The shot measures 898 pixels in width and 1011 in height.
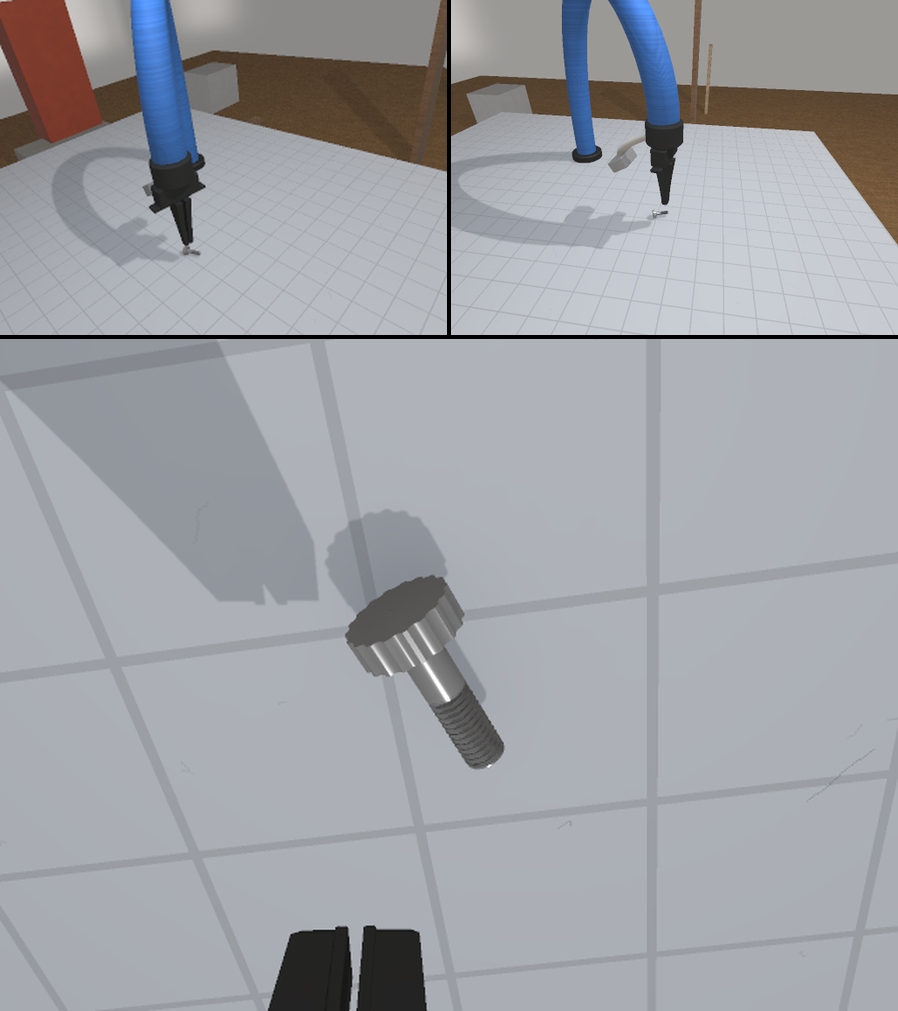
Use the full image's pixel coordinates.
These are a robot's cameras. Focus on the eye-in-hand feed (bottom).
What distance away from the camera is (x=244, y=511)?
0.126 metres

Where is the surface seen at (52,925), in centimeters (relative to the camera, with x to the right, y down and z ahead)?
(-9.2, 5.8, 17.7)

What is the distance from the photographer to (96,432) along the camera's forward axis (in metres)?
0.119

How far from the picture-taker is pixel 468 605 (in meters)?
0.136

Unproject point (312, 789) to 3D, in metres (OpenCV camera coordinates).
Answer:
(-0.028, 0.024, 0.158)

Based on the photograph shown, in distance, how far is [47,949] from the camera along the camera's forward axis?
0.181m

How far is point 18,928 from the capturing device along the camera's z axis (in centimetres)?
17.7

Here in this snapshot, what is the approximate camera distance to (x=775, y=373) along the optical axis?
4.61 inches

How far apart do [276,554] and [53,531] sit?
0.037m

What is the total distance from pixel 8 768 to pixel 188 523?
0.223ft

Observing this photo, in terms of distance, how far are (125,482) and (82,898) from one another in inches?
3.95

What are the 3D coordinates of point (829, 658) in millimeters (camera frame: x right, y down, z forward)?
(71, -3, 144)

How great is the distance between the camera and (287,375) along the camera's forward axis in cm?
11.5

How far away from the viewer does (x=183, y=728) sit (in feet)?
0.489

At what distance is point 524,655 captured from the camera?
0.466 feet
